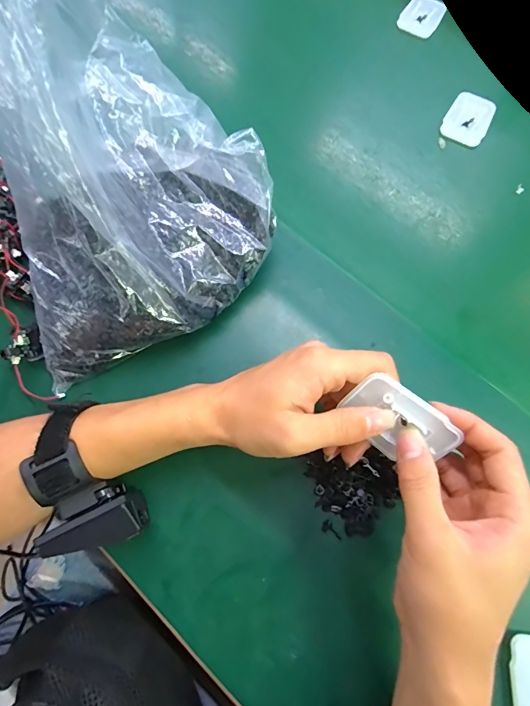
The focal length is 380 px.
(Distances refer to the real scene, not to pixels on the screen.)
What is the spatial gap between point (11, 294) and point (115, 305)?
0.12 m

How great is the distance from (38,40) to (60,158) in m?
0.05

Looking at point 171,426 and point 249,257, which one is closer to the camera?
point 171,426

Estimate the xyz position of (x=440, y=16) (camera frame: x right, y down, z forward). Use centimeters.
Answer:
(21.2, -40.7, 46.0)

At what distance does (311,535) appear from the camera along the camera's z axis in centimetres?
28.0

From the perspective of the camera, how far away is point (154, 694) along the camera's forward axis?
31.7 cm

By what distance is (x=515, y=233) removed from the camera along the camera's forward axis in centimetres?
37.3

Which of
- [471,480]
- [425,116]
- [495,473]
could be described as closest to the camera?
[495,473]

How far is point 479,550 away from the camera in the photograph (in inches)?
7.33

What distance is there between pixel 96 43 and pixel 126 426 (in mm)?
271

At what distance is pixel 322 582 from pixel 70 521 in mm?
181

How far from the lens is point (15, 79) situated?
0.656 feet

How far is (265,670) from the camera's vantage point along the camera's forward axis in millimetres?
261

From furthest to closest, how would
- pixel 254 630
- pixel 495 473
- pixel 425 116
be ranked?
pixel 425 116 → pixel 254 630 → pixel 495 473

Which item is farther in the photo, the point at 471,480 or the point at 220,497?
the point at 220,497

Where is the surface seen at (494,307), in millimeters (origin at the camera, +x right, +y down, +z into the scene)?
(208, -41, 345)

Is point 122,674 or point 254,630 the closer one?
point 254,630

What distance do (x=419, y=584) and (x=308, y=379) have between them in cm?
11.6

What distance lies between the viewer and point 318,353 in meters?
0.22

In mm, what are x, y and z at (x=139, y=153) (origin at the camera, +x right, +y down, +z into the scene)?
(-94, -149, 284)

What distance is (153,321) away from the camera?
0.931 ft

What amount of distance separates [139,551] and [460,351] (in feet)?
0.99

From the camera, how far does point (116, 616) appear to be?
0.35 meters
